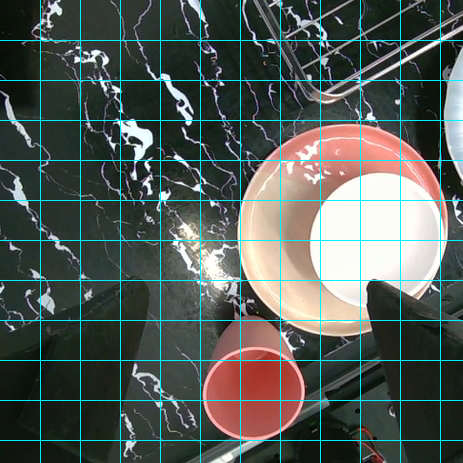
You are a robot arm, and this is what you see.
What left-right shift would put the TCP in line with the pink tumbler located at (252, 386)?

Left: 0.9 centimetres.

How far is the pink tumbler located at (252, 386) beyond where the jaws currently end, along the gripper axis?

Around 3.3 centimetres.

